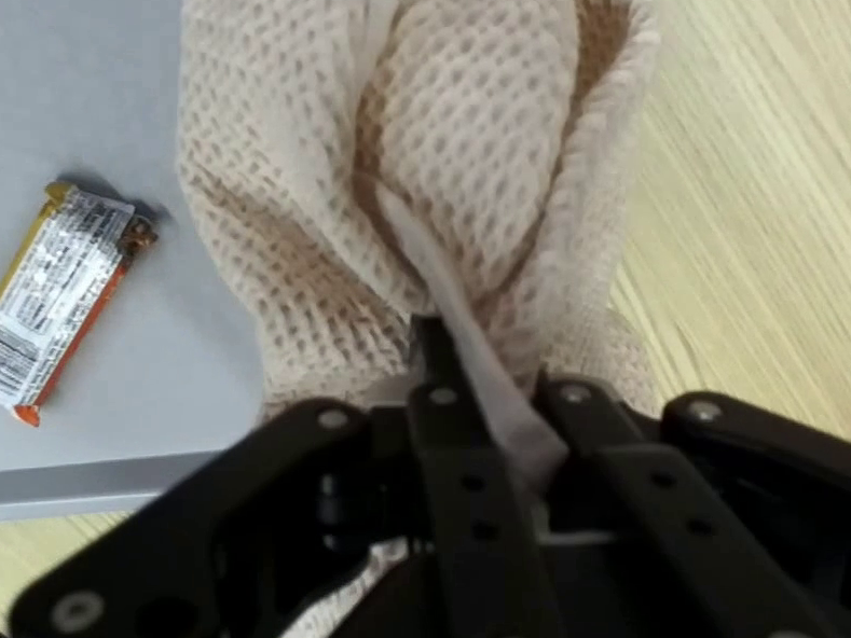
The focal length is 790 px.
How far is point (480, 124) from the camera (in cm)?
14.2
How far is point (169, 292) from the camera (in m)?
0.35
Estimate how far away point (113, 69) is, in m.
0.31
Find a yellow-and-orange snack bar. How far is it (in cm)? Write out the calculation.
Pixel: (46, 303)
Edges: (3, 280), (91, 326)
Size in pixels = √((91 - 3)² + (326 - 280)²) = 99 px
Real size ≈ 4.1 cm
Depth = focal length × real size / size in pixels = 790 × 4.1 / 99 = 32.7 cm
